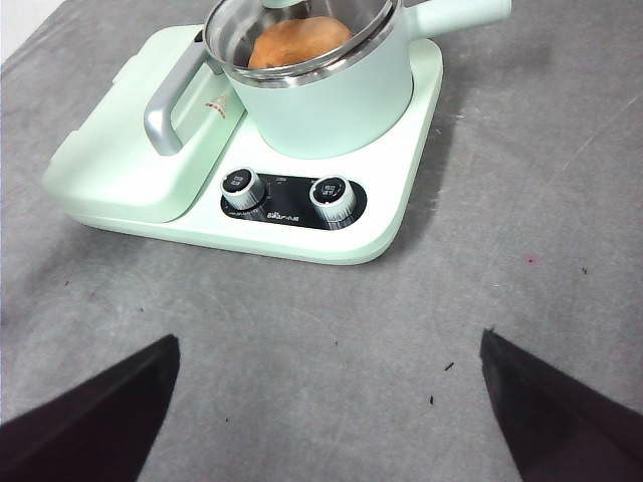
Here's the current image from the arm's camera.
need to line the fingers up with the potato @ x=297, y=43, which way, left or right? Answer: It's left for the potato @ x=297, y=43.
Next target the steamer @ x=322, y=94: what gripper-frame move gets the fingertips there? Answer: 0.6 cm to the left, 5.0 cm up and 25.3 cm forward, gripper frame.
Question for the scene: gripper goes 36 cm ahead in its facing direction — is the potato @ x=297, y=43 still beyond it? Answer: no
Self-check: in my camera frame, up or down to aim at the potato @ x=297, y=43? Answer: The gripper should go up.
